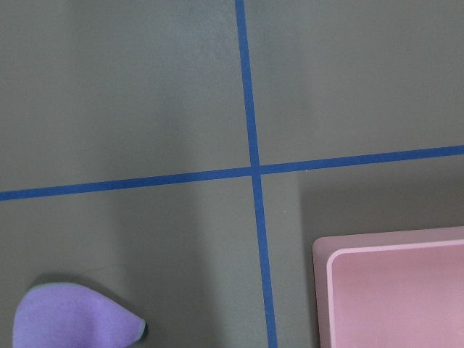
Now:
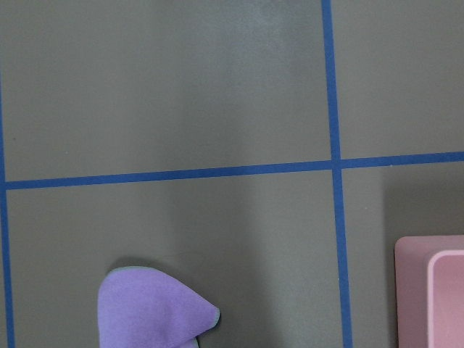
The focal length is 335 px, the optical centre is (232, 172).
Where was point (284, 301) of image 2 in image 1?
[210, 308]
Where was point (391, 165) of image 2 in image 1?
[306, 170]
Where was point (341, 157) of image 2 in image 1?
[260, 163]
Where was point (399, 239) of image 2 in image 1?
[315, 240]
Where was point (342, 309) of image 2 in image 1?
[266, 312]
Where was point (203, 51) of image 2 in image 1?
[122, 61]
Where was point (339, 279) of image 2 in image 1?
[262, 282]
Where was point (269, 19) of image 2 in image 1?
[186, 30]
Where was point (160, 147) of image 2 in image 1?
[80, 158]
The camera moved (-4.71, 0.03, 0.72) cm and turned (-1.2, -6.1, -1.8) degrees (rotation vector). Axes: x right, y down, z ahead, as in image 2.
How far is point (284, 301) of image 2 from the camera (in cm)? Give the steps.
Same point in image 1: (210, 308)
Lens distortion: small
Corrected for the turn = (210, 308) rotated by (1.2, 6.1, 1.8) degrees = (242, 299)
Disparity in x = 242 - 284 = -42 px
Pixels from centre = 242 - 232 = 10 px
Depth = (focal length · move right - pixels from centre · move ahead) / disparity = (335 · (-4.71) - 10 · 0.72) / (-42) = (-1577.85 - 7.2) / (-42) = -1585.05 / (-42) = 37.7 cm
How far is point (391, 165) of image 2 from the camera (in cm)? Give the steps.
Same point in image 1: (306, 170)
Lens distortion: small
Corrected for the turn = (306, 170) rotated by (1.2, 6.1, 1.8) degrees = (345, 166)
Disparity in x = 345 - 391 = -46 px
Pixels from centre = 345 - 232 = 113 px
Depth = (focal length · move right - pixels from centre · move ahead) / disparity = (335 · (-4.71) - 113 · 0.72) / (-46) = (-1577.85 - 81.36) / (-46) = -1659.21 / (-46) = 36.1 cm
